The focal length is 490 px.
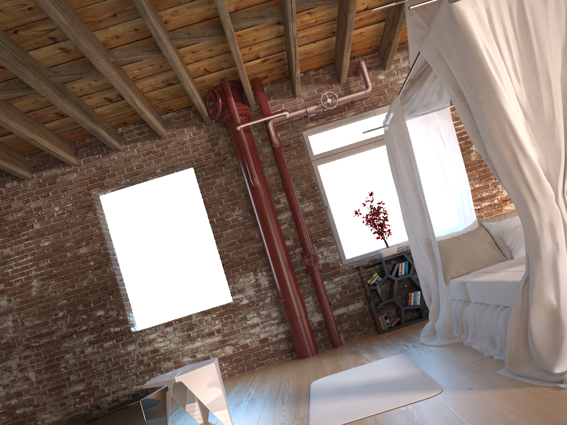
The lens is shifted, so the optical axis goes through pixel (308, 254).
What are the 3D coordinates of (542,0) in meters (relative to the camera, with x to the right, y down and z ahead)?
(1.23, -1.34, 2.57)

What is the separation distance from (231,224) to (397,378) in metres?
3.28

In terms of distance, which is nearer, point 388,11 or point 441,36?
point 441,36

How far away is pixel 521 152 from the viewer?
253cm

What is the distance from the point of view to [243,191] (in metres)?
6.08

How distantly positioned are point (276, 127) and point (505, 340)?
4.04 metres

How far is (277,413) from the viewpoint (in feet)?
11.7

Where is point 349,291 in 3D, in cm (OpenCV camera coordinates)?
(52, 46, 602)

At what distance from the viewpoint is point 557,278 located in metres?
2.47

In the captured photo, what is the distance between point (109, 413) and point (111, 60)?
3.30 m

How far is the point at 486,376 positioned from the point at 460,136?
398 centimetres

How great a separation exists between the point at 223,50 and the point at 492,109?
11.3 ft

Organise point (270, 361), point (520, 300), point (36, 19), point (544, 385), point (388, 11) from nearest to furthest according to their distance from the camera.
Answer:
1. point (544, 385)
2. point (520, 300)
3. point (36, 19)
4. point (388, 11)
5. point (270, 361)

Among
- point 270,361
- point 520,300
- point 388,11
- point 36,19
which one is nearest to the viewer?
point 520,300

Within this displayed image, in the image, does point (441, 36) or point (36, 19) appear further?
point (36, 19)

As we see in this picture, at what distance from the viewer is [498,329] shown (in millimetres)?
3214

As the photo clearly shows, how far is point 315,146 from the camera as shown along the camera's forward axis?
6200 mm

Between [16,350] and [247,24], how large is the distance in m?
4.68

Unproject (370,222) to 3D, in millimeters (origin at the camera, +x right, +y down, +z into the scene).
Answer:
(725, -380, 5695)

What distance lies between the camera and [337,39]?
5491 mm

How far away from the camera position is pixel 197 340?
5.99m

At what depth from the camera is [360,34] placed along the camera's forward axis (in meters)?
5.64

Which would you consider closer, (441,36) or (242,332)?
(441,36)
